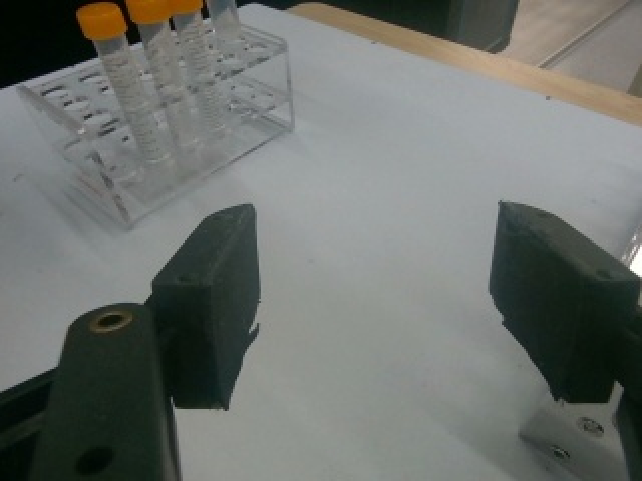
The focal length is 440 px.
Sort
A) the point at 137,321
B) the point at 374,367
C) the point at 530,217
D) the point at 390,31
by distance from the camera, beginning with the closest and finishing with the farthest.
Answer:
the point at 137,321, the point at 530,217, the point at 374,367, the point at 390,31

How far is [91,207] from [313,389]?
0.204 meters

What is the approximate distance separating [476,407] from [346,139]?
0.746 ft

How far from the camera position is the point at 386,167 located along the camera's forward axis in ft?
1.059

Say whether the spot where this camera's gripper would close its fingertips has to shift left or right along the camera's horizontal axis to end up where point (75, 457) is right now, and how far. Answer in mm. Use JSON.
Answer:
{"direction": "left", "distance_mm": 41}

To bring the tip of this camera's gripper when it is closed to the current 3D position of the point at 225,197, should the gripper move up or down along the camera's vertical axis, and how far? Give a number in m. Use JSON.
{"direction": "up", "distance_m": 0.036}

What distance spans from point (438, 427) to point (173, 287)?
0.524 feet

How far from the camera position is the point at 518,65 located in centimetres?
47.6

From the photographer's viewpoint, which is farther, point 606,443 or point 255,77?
point 255,77

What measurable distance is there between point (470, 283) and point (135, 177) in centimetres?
21.3

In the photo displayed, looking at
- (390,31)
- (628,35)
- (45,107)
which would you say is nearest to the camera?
(45,107)

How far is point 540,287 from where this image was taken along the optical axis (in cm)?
8.2

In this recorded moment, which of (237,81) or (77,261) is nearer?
(77,261)

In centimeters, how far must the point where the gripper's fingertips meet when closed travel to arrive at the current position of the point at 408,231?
17.0

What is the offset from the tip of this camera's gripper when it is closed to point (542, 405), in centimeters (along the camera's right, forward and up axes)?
(7.1, 5.2, -5.8)

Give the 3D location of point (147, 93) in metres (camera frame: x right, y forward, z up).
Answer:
(-0.103, 0.266, 0.088)

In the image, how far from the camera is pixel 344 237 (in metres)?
0.274

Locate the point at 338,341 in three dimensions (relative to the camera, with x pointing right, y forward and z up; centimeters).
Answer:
(0.9, 22.3, -5.2)

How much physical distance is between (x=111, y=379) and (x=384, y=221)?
237mm

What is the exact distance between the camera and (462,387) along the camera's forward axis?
0.203m

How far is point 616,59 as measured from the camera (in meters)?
1.985

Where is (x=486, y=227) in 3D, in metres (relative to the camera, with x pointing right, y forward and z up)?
(0.107, 0.276, 0.008)

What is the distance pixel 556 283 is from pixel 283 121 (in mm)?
312

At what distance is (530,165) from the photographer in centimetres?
31.9

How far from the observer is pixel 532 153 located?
329mm

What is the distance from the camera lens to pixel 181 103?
0.903 ft
